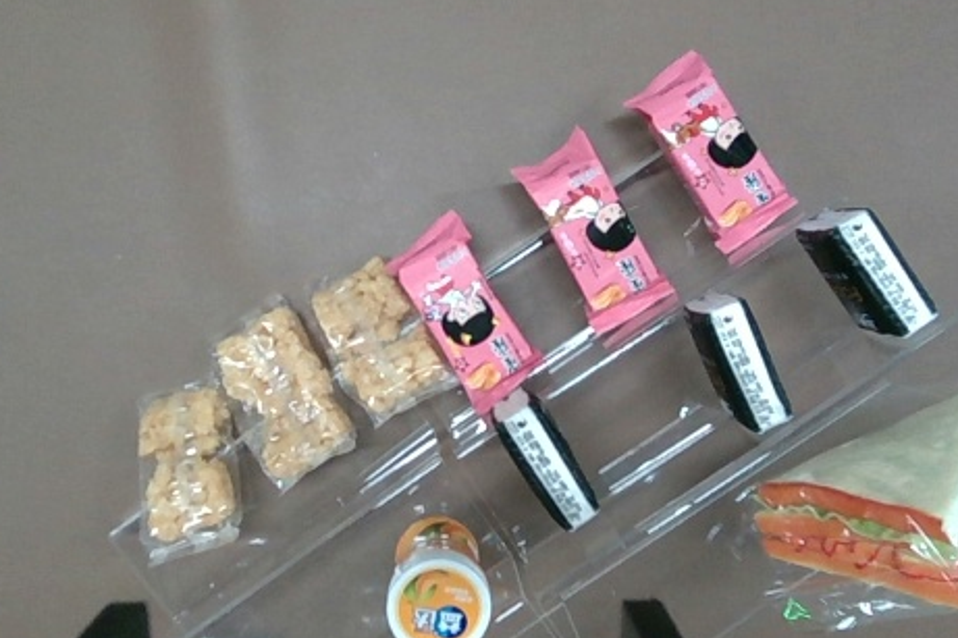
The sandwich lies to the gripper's right.
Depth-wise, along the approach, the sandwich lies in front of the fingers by nineteen centimetres.
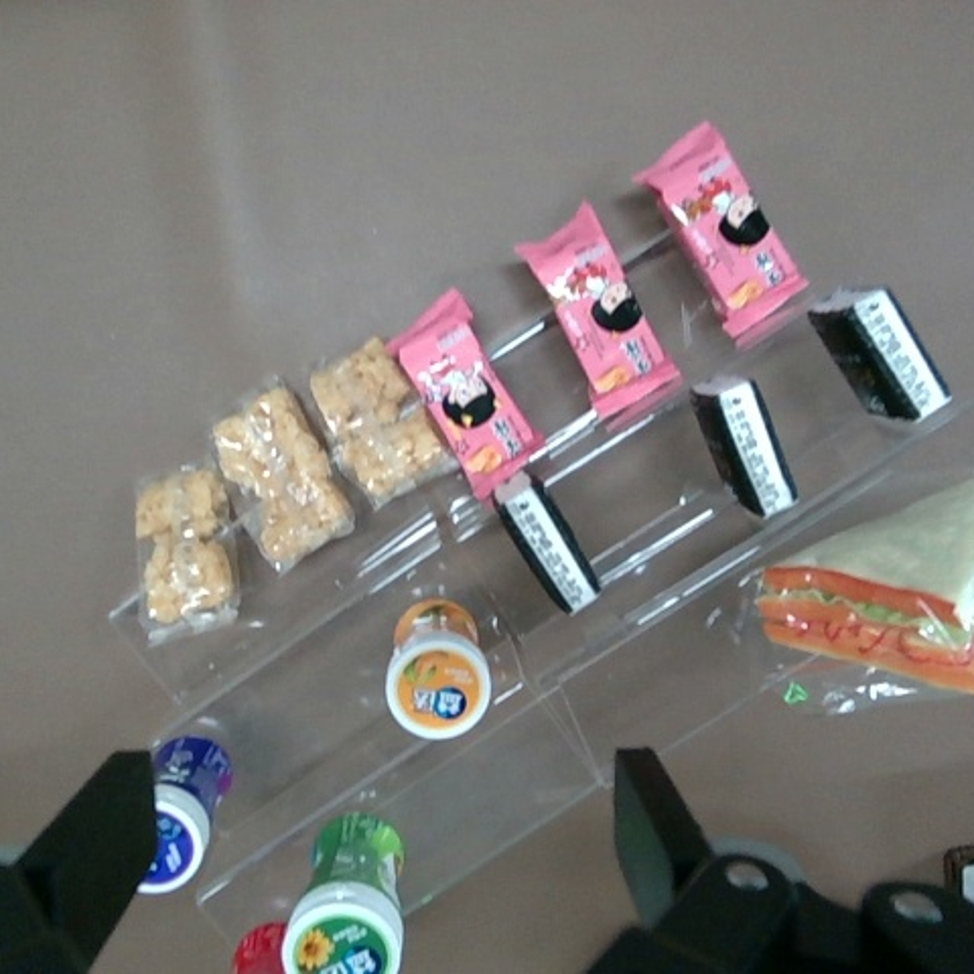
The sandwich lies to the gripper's right.
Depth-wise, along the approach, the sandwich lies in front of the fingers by eighteen centimetres.
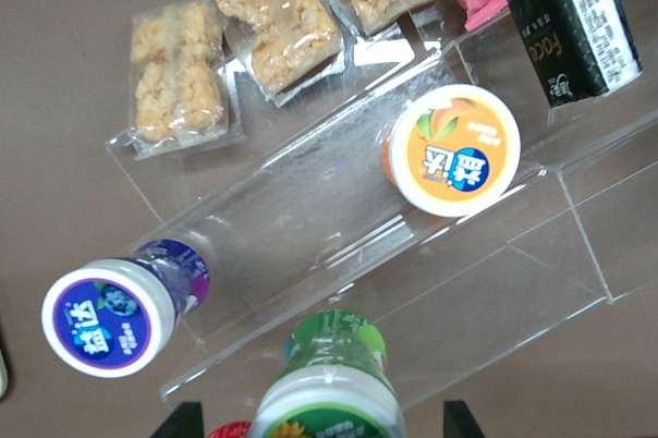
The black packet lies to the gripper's right.
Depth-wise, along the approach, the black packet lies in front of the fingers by six centimetres.
